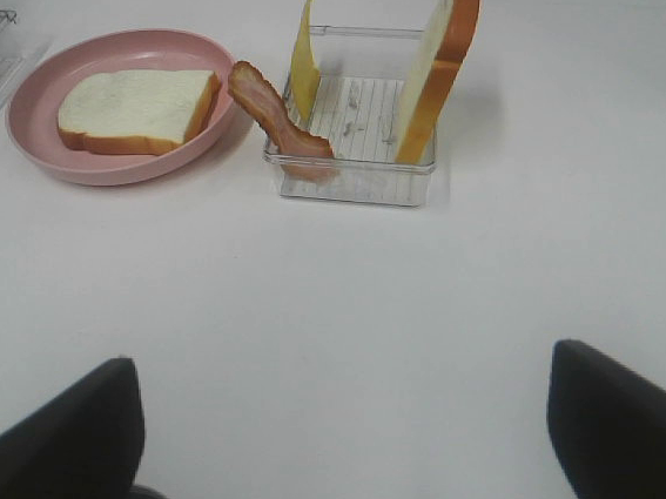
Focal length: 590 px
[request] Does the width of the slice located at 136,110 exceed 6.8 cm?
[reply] Yes
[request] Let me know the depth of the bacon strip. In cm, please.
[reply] 43.8
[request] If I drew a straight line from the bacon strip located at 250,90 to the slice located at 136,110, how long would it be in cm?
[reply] 13.6
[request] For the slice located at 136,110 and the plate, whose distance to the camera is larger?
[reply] plate
